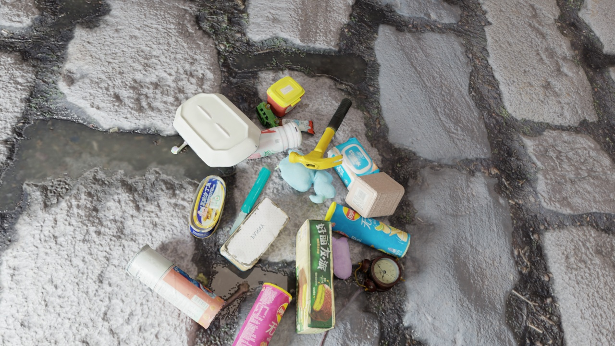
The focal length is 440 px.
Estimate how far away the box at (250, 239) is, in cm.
104.0
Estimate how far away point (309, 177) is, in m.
1.12
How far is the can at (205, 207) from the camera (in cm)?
104.9
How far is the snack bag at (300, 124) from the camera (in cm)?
121.6
